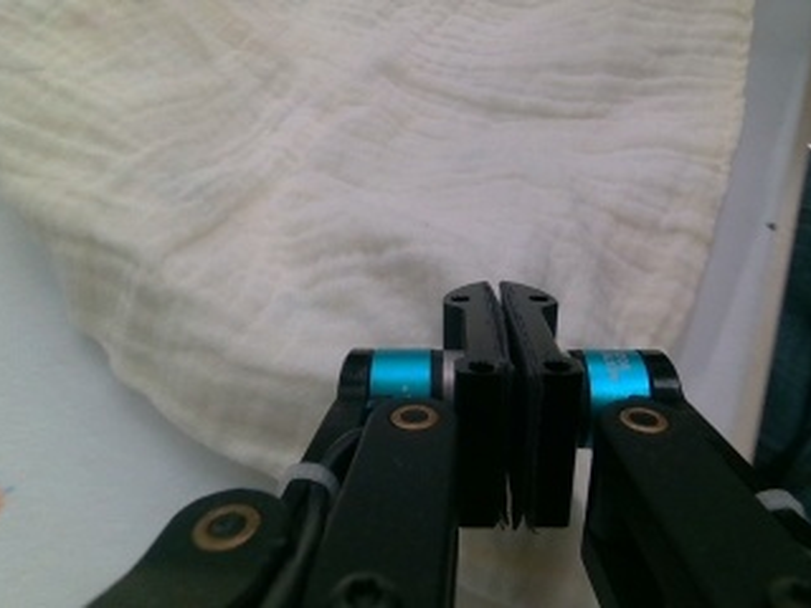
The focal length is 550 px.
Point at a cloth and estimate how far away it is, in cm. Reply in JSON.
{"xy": [282, 163], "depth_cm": 18.1}
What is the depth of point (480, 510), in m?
0.083
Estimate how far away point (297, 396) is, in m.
0.117
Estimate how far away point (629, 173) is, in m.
0.186
